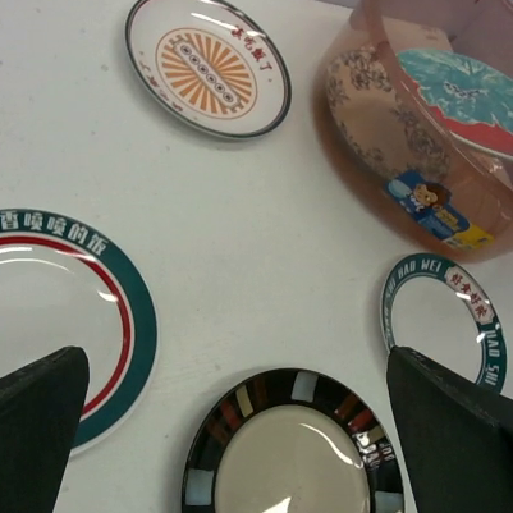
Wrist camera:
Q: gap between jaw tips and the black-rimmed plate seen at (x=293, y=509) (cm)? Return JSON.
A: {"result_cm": 33.2}
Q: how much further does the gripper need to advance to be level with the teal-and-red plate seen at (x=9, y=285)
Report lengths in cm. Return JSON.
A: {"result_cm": 17.4}
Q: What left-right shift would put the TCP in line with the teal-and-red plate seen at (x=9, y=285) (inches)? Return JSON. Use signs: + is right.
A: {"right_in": -7.3}
